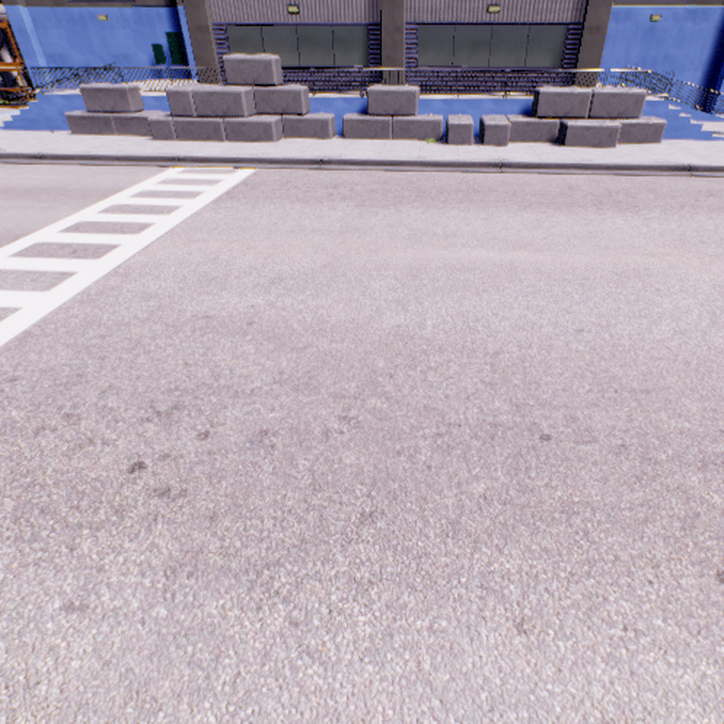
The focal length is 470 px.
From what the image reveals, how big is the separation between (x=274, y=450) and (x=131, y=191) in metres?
11.8

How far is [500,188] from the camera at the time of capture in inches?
518

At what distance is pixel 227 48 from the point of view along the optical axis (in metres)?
20.0

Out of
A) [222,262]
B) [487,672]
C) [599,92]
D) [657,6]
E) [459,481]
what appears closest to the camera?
[487,672]

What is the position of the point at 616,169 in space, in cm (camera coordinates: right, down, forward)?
(836, -628, 1443)

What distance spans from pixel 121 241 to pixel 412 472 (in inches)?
345

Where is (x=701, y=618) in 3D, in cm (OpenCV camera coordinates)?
(250, 188, 327)

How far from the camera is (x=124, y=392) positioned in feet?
19.3

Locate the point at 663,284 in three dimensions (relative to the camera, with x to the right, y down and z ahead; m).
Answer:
(5.30, -1.35, 7.72)

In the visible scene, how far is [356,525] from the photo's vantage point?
4127 mm

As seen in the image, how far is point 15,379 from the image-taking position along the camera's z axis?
621cm

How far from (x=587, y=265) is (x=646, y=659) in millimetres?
7036

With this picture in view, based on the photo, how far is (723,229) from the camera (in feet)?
32.5

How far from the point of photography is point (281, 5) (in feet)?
61.6

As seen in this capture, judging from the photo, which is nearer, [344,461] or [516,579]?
[516,579]

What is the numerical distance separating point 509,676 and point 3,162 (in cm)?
2126

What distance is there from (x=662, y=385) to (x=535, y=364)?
5.00 feet

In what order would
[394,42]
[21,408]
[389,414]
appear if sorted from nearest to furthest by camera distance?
[389,414] → [21,408] → [394,42]

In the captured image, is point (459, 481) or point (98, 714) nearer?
point (98, 714)

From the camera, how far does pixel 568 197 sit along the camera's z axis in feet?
40.3

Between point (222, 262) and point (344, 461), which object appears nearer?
point (344, 461)

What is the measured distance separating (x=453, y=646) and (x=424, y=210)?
10194 mm

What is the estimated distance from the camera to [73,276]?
29.0 ft
